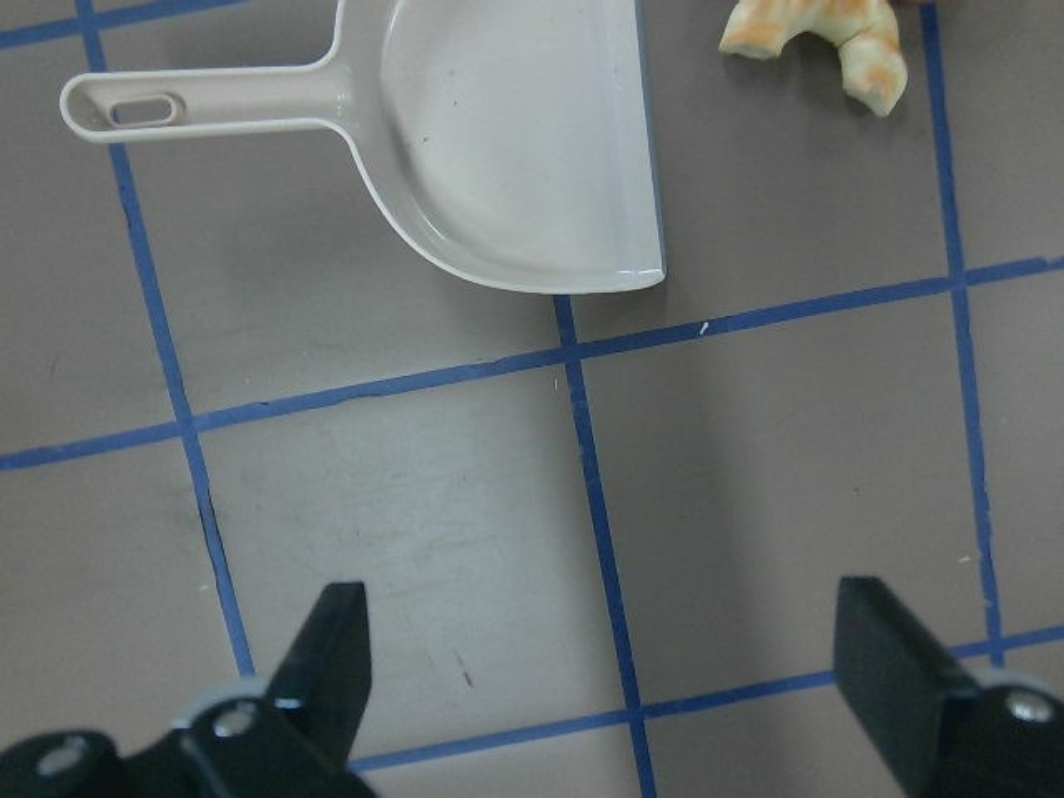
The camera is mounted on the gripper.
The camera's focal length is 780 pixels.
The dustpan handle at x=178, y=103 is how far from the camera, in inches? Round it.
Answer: approx. 15 inches
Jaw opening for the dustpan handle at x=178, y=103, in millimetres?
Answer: approx. 32 millimetres
